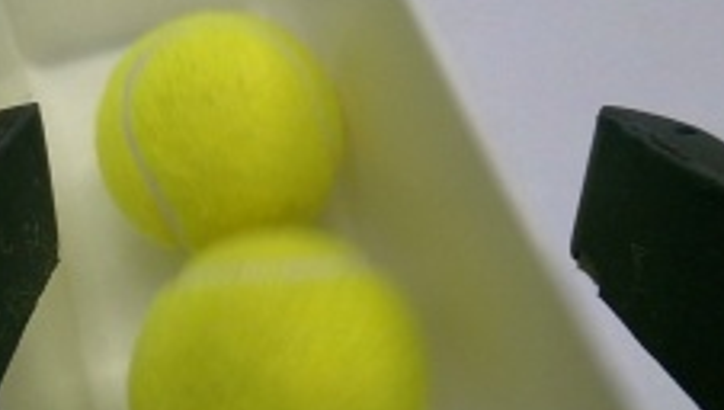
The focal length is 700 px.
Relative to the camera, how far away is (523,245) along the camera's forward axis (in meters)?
0.127

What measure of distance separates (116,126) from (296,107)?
0.143ft

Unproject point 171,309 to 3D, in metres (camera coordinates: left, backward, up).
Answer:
(0.041, -0.146, -0.023)

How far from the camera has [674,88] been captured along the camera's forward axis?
0.888 ft

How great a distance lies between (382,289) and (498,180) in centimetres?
3.9

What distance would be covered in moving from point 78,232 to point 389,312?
0.112 metres

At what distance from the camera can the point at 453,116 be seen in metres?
0.137

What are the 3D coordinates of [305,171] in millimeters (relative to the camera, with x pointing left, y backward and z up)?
(14, -170, 8)

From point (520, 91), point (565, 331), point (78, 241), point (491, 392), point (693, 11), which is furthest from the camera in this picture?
point (693, 11)

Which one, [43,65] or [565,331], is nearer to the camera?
[565,331]

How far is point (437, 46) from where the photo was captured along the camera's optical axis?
5.45 inches

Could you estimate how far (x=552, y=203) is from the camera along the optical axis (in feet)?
0.791

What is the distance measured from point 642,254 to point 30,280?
82mm

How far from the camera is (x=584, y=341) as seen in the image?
0.116 m

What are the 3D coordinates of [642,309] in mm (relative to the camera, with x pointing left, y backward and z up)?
(-36, -97, -14)

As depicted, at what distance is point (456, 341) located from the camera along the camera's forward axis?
0.538 feet

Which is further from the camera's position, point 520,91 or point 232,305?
point 520,91

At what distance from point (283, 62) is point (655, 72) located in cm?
16.4

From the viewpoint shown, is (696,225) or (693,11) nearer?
(696,225)

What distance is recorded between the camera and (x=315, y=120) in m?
0.171

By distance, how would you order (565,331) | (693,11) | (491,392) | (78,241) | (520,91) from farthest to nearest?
(693,11) → (520,91) → (78,241) → (491,392) → (565,331)

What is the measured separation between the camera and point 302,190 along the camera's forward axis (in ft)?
0.563

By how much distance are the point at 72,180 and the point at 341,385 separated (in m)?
0.126
